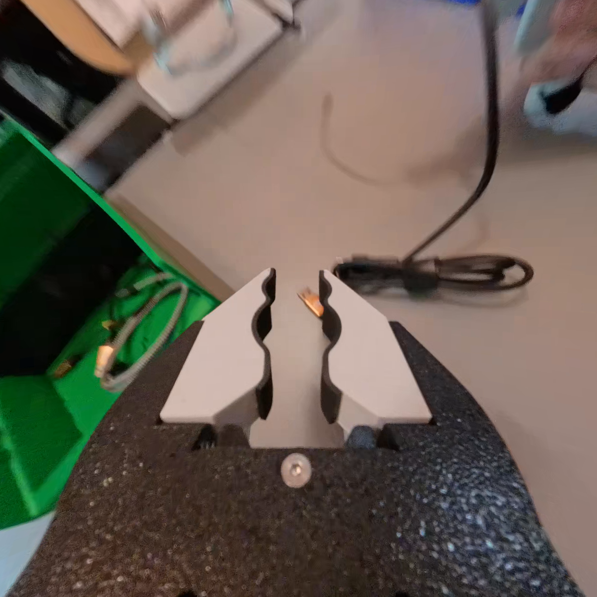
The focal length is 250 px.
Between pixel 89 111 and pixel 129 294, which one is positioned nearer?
pixel 129 294

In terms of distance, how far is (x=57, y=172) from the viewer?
294 mm

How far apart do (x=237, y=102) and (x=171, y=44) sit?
0.20 meters

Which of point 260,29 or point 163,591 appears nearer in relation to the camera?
point 163,591

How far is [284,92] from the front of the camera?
313 millimetres

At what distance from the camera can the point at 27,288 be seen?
21.8 cm

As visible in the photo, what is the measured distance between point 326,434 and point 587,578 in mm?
158

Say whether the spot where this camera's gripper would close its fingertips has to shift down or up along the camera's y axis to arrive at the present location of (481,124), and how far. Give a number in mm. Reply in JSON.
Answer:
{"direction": "up", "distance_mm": 146}

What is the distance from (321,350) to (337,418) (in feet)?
0.45

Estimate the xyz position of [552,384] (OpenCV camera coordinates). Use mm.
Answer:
(168, 57, 166)

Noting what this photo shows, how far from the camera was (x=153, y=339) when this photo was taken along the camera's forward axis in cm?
25.2

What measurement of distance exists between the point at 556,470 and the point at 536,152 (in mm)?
240

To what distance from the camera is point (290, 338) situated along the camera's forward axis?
22.2 centimetres

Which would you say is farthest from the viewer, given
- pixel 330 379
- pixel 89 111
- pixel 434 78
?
pixel 89 111

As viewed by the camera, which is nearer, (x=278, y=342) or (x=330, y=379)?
(x=330, y=379)

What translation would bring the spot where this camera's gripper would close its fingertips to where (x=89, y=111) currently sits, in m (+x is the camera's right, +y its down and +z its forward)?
(-1.477, -1.309, 1.616)

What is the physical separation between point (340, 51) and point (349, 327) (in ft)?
1.25

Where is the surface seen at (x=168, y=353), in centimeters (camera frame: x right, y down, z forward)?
(-4.2, 1.8, 8.1)

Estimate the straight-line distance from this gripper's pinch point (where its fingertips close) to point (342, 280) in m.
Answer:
0.07

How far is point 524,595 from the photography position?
3.6 centimetres

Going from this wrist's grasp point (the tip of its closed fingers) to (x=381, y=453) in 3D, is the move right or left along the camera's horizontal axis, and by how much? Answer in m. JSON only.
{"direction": "right", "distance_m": 0.017}

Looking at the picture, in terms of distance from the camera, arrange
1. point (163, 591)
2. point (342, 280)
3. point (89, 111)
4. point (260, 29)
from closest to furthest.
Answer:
point (163, 591) < point (342, 280) < point (260, 29) < point (89, 111)

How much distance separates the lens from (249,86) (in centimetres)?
33.4

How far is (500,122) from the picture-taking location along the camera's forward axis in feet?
0.75

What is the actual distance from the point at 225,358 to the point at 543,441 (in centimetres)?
20.9

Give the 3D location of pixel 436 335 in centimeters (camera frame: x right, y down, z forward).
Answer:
(10.6, 2.9, 19.2)

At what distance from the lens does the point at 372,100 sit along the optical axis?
10.76 inches
